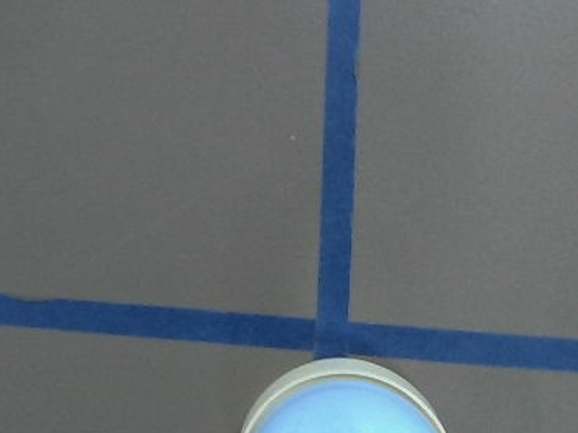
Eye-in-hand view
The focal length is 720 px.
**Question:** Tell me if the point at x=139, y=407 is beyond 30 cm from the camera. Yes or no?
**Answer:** no

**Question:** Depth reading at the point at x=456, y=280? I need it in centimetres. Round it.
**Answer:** 22 cm

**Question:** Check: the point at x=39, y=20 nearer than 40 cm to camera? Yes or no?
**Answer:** yes

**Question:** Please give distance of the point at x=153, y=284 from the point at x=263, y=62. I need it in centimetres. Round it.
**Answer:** 8 cm

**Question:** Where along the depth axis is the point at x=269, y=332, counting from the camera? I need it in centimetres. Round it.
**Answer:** 22 cm

